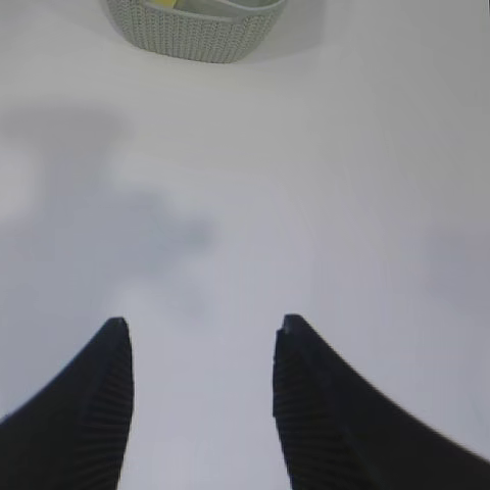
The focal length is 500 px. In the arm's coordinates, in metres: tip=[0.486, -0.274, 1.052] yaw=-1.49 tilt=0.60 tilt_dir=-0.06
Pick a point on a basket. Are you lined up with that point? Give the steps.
Basket: at (211, 31)
Going straight down, the gripper lands at: (162, 318)
Error right in the picture ≈ 0.037 m
Error up in the picture ≈ 0.217 m
Picture right, in the arm's axes = (cos(yaw), sin(yaw)) = (cos(-1.49), sin(-1.49)) = (0.081, -0.997)
Picture up, in the arm's axes = (-sin(yaw), cos(yaw)) = (0.997, 0.081)
Move = error right × picture right + error up × picture up = 0.037 × (0.081, -0.997) + 0.217 × (0.997, 0.081) = (0.219, -0.019) m
New position = tip + move = (0.486, -0.274) + (0.219, -0.019) = (0.705, -0.293) m
Distance to move = √(0.219² + (-0.019)²) = 0.220 m
Lined up (within 0.02 m)? 0.220 ≥ 0.02, so no
